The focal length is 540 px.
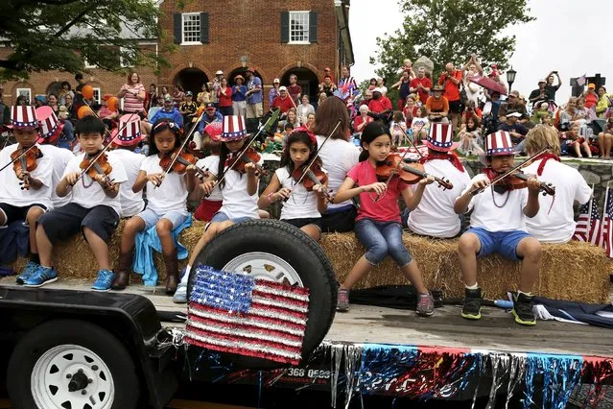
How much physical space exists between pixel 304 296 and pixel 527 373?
119 cm

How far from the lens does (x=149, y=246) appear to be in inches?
177

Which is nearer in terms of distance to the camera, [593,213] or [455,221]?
[455,221]

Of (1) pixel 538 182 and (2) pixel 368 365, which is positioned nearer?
(2) pixel 368 365

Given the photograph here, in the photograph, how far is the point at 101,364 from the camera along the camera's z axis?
2811mm

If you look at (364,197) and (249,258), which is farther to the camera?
(364,197)

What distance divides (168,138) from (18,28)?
1204cm

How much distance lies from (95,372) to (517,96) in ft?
37.3

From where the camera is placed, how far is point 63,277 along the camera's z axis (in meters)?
4.58

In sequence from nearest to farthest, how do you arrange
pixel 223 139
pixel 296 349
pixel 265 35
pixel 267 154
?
pixel 296 349 → pixel 223 139 → pixel 267 154 → pixel 265 35

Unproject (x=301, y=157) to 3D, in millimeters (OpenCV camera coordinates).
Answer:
(-38, -368, 4293)

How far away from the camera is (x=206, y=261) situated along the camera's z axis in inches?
112

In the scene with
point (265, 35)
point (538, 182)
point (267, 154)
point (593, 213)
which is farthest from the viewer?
point (265, 35)

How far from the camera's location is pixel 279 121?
1442 cm

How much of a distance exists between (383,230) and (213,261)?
170 cm

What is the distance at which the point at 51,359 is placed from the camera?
2.88 m

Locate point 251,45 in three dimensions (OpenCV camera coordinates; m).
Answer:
(-2.72, -7.89, 26.95)

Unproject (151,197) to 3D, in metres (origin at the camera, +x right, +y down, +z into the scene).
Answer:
(-1.37, -0.06, 4.77)

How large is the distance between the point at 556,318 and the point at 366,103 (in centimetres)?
1164

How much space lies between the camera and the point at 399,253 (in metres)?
3.93

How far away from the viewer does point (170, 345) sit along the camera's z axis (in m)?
2.86

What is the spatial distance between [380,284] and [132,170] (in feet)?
8.32

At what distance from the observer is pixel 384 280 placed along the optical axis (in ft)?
14.5
